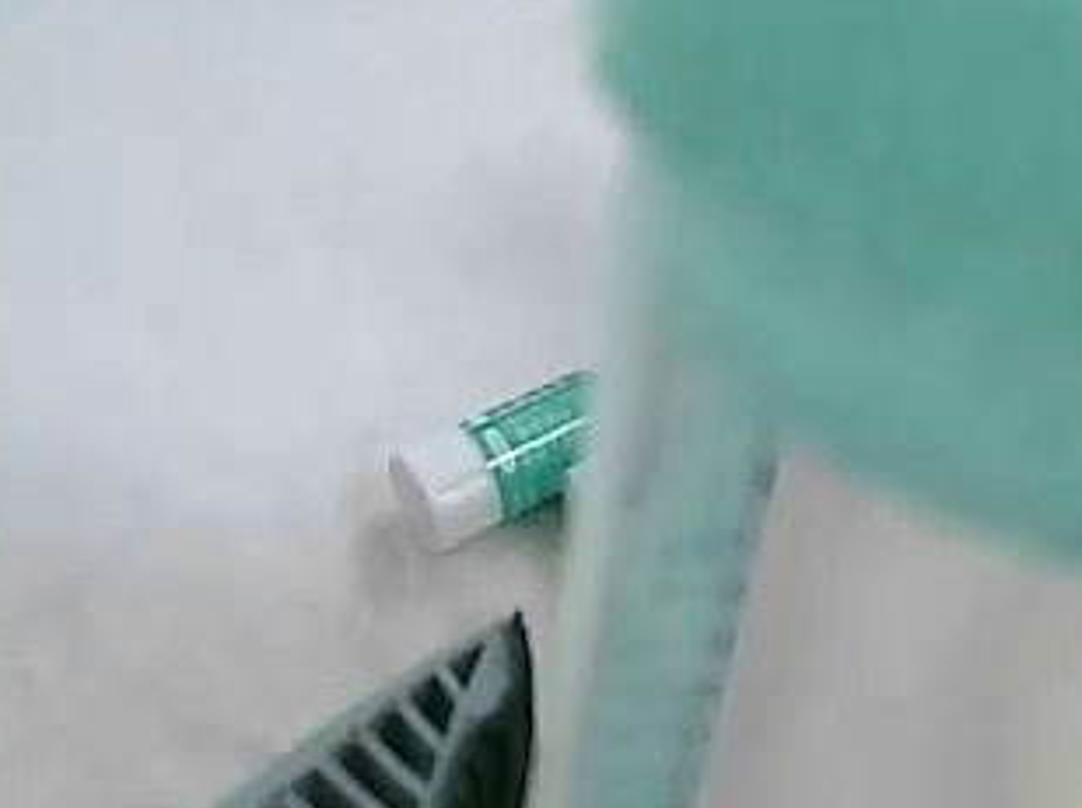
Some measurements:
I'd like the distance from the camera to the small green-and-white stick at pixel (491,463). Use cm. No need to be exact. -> 28 cm
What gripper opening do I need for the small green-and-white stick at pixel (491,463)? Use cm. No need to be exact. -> 2 cm
